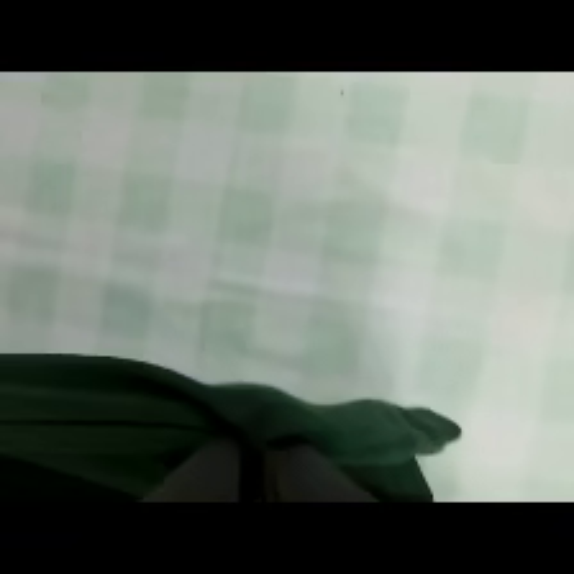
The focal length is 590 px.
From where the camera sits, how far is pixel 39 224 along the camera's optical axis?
46.5cm

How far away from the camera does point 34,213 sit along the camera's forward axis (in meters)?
0.466

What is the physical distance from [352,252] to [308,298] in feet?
0.147

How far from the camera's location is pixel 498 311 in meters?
0.395

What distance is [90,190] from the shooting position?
0.458m

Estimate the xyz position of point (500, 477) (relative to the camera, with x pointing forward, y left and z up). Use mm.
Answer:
(389, -166, -105)

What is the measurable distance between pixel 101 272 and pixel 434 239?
0.248m

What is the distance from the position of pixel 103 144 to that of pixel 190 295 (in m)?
0.139

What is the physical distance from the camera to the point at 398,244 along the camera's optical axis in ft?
1.347

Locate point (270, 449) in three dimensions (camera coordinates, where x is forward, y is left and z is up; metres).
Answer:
(0.168, -0.006, -0.037)

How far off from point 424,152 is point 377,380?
16.3cm

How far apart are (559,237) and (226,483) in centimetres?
34.1

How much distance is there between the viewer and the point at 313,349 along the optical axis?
415 mm

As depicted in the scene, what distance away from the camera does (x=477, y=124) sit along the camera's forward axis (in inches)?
15.98

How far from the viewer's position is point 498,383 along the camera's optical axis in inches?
15.44

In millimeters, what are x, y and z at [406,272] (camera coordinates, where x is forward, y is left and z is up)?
(408, -109, 32)

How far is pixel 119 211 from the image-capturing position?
453mm

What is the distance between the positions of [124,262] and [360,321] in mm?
183
